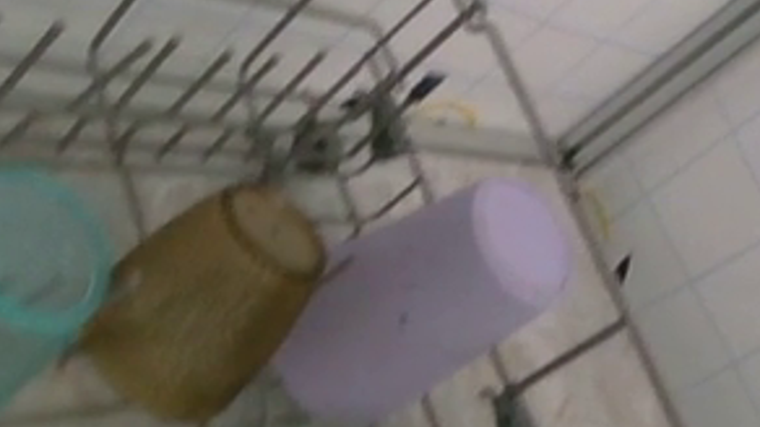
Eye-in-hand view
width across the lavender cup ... 0.072 m.
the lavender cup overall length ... 0.148 m.
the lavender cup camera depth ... 0.430 m.
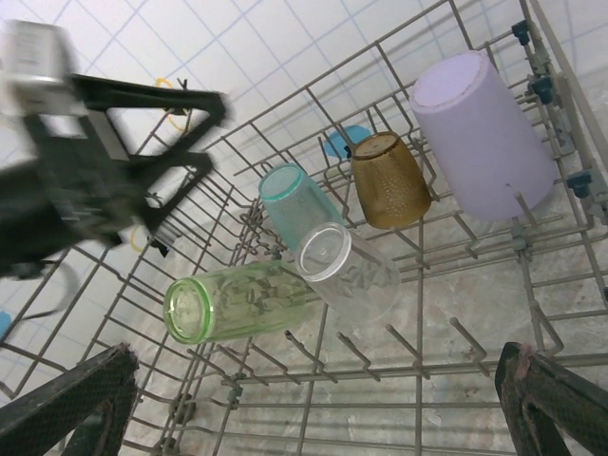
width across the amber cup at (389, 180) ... 0.065 m.
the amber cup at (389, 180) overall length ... 0.098 m.
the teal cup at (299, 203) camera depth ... 0.399 m.
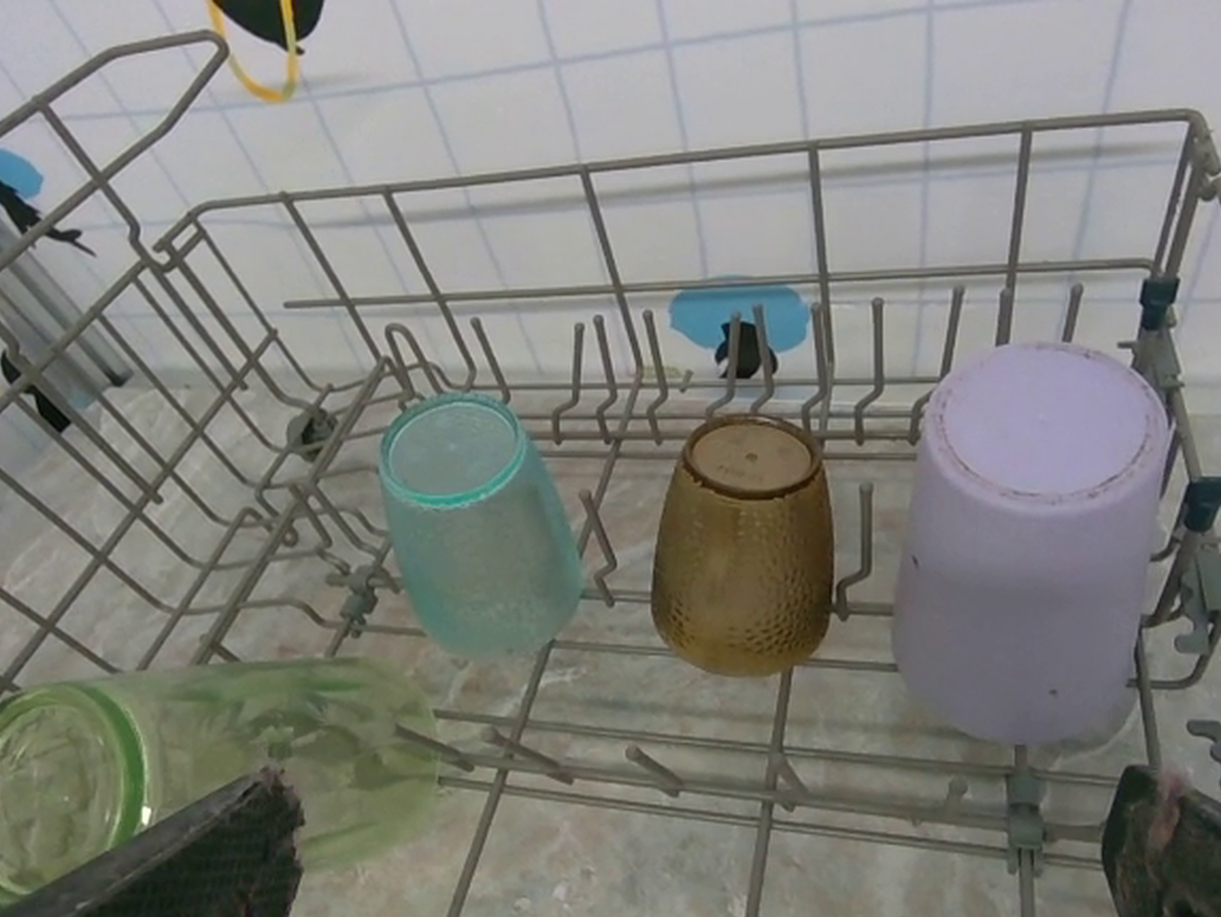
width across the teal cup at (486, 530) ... 0.065 m.
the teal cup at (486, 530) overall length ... 0.115 m.
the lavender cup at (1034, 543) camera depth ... 0.212 m.
